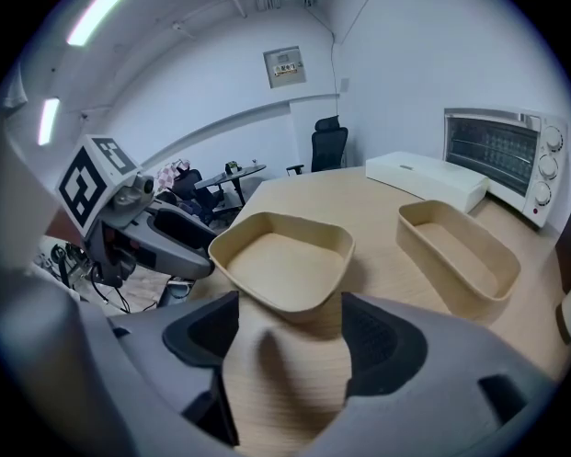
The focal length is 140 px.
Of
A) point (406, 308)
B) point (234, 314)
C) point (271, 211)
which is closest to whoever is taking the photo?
point (406, 308)

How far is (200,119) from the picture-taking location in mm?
1498

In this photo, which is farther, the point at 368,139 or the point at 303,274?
the point at 368,139

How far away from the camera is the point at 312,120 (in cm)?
155.4

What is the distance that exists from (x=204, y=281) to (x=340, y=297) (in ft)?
0.620

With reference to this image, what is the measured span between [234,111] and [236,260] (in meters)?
2.161

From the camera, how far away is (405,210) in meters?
0.160

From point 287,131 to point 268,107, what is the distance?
427 mm

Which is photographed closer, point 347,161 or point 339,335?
point 339,335

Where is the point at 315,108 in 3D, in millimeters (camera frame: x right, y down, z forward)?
(394, -1583, 1453)

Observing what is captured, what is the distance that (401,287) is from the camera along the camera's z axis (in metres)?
0.117

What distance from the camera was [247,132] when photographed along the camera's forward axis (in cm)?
169.1

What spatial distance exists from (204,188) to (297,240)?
1838 mm

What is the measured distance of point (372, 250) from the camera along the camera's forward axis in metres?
0.170

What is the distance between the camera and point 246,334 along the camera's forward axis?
11.7 cm

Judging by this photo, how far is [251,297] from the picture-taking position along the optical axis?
152 mm

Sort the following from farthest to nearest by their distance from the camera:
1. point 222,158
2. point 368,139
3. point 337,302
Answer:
point 222,158
point 368,139
point 337,302

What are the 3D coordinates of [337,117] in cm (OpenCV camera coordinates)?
(57.8, -123.5, 123.2)

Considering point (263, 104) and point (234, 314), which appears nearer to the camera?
point (234, 314)

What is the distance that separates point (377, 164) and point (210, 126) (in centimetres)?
228.0

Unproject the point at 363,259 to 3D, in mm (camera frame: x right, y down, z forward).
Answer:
(100, 41, 162)

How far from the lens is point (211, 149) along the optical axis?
180.9 centimetres

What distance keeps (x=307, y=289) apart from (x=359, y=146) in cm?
189.7
